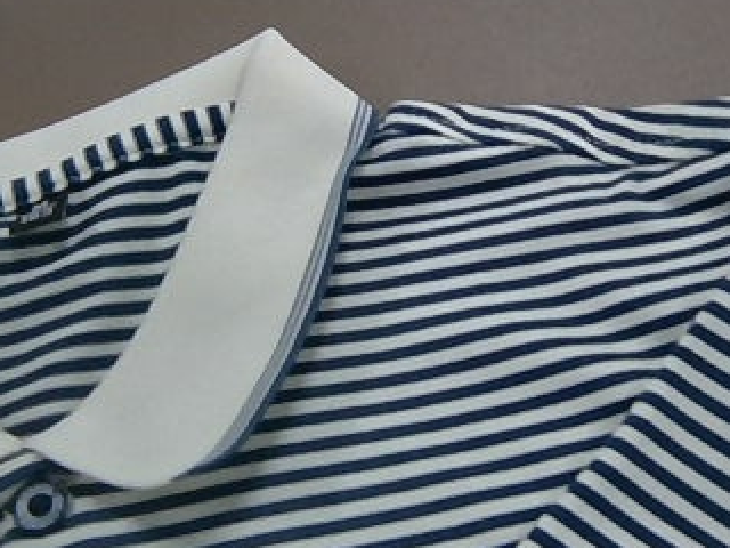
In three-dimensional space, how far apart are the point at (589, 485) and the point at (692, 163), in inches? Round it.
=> around 3 in
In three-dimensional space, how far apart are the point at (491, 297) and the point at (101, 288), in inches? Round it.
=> around 4 in
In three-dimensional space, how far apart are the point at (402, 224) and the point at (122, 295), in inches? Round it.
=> around 3 in
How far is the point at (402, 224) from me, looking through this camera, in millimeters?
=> around 265 mm
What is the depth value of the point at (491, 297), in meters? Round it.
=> around 0.25 m
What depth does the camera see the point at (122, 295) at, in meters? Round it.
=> around 0.26 m
